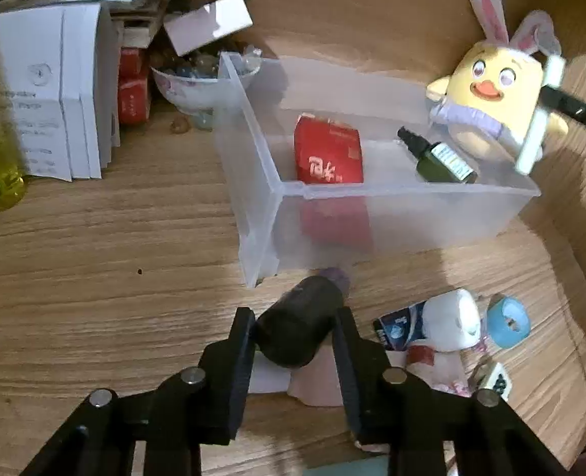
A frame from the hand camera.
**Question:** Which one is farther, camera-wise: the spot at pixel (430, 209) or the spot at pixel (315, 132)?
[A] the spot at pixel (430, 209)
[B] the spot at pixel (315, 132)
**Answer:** [B]

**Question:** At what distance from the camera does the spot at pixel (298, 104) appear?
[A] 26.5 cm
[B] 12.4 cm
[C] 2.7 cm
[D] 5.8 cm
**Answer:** [A]

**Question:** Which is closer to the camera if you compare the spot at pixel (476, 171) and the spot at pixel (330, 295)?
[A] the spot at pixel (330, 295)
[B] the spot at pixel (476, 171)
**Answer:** [A]

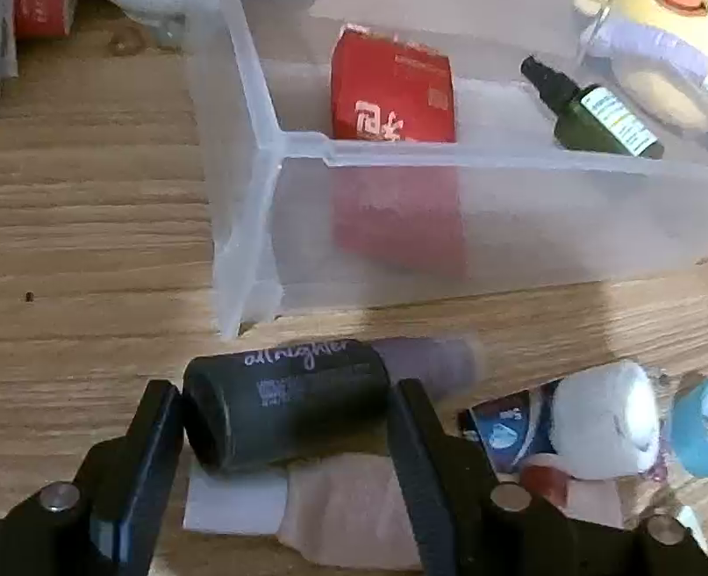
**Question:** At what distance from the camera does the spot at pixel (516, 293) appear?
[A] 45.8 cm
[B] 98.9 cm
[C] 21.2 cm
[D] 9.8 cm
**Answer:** [C]

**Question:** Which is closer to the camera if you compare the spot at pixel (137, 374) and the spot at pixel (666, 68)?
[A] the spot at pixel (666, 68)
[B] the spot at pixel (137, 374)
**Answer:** [B]

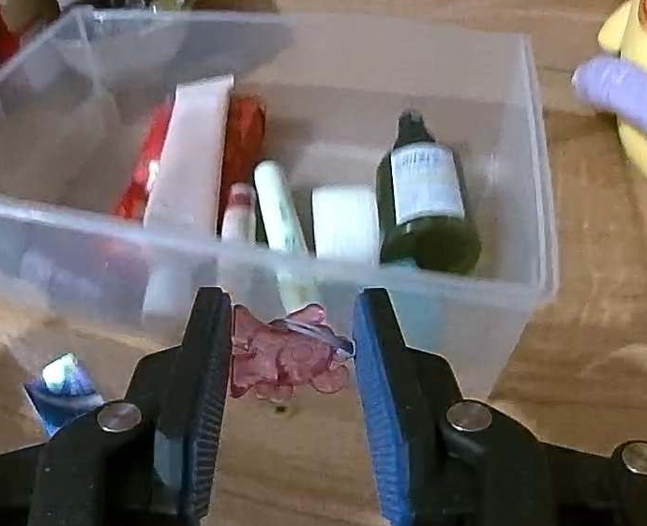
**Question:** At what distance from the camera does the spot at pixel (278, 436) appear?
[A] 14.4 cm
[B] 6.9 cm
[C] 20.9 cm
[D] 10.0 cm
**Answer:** [C]

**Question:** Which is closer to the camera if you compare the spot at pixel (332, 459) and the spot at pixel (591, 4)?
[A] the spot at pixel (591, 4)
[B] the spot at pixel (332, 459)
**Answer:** [B]

